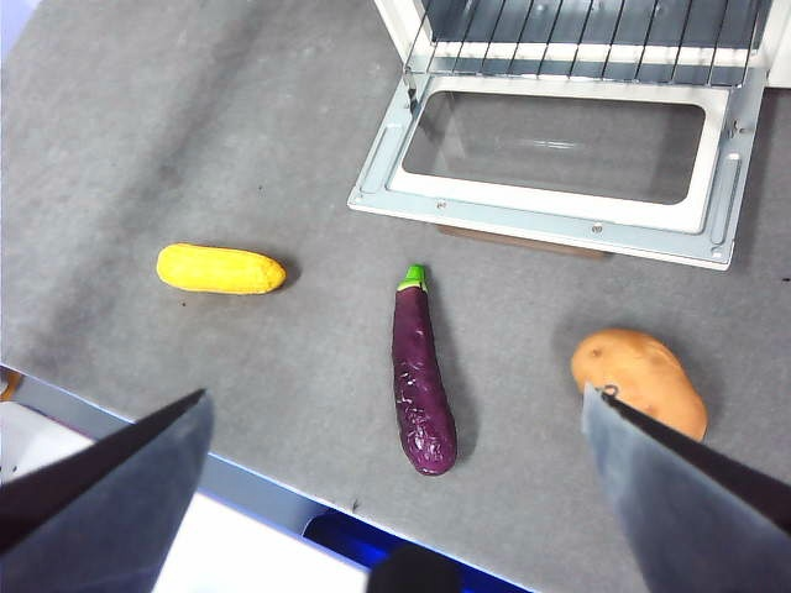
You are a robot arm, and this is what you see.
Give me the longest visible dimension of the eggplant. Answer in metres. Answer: Approx. 0.153 meters
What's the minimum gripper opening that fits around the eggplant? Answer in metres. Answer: Approx. 0.035 meters
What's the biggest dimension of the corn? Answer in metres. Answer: Approx. 0.124 meters
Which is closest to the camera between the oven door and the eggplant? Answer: The eggplant
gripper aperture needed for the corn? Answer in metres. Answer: Approx. 0.041 meters
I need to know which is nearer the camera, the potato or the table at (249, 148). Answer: The potato
